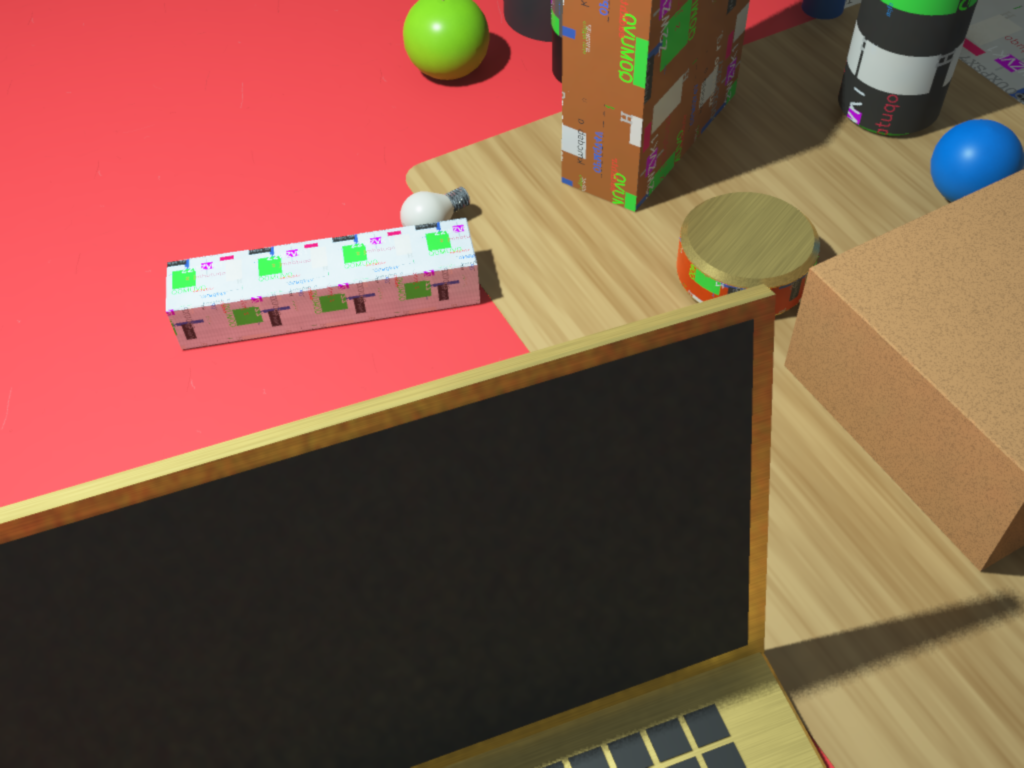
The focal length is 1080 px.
What distance is the bulb located at (432, 207) from the camera at? A rough figure will do. Tell me briefly. -> Approximately 70 centimetres.
i need the depth for the box located at (321, 283)
A rough figure will do. Tell me briefly. -> It's 65 centimetres away.
I'd like the distance from the camera to the can located at (746, 248). A rough figure will do. Tell me briefly. -> Its depth is about 66 centimetres.
What's the distance to the ball located at (974, 157) from the camera position? A rough figure will do. Tell me briefly. -> Somewhere near 68 centimetres.
Is the distance from the camera to the spot at (766, 50) smaller than the distance from the camera to the spot at (692, 449)? Yes or no? -> no
The spot at (948, 167) — depth? A rough figure will do. Tell me briefly. -> It's 69 centimetres away.
